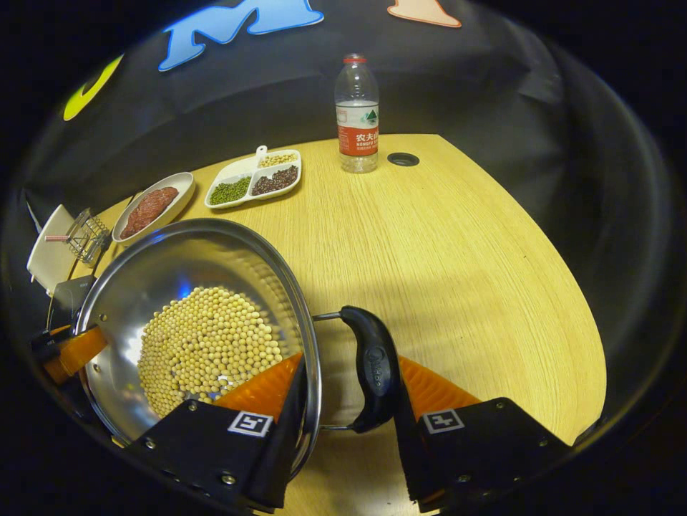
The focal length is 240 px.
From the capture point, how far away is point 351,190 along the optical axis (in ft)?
0.990

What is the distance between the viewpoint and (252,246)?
0.156 m

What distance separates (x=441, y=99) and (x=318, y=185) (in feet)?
1.198

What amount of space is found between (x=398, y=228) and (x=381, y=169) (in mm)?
151

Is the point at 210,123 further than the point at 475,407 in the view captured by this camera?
Yes

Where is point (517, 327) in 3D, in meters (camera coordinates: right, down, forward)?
(0.156, 0.069, 0.154)

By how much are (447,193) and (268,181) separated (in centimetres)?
26.2

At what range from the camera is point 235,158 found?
442 mm

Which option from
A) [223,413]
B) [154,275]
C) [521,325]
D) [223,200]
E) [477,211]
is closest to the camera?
[223,413]

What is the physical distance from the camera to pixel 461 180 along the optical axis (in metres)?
0.302

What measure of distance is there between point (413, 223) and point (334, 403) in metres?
0.216

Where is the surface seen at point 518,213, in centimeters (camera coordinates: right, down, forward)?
(24.5, -7.3, 24.9)

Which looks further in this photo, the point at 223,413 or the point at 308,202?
the point at 308,202

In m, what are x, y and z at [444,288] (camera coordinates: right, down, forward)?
(0.090, 0.031, 0.191)

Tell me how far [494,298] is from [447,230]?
101 millimetres

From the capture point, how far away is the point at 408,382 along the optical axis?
9.6 cm

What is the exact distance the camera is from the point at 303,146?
42.9cm

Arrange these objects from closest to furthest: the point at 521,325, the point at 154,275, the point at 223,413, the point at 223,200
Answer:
1. the point at 223,413
2. the point at 521,325
3. the point at 154,275
4. the point at 223,200

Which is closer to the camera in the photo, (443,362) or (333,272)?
(443,362)

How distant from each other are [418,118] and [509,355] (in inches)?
20.10

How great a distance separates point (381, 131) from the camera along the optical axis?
43.4cm

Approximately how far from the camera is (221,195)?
0.319 m

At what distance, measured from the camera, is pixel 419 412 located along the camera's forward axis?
6.9 centimetres
